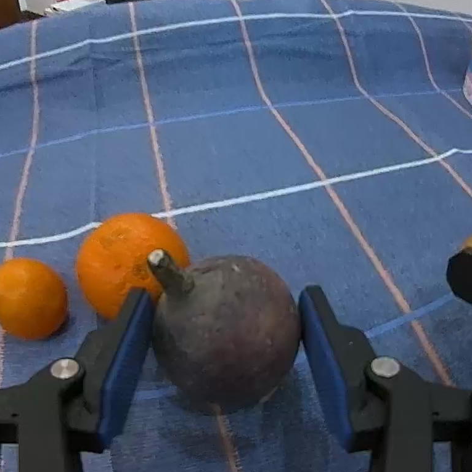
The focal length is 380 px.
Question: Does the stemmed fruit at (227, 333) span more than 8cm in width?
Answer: nope

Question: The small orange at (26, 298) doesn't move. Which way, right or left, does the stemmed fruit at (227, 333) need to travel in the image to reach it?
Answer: left

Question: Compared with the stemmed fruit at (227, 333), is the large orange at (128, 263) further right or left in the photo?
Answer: left

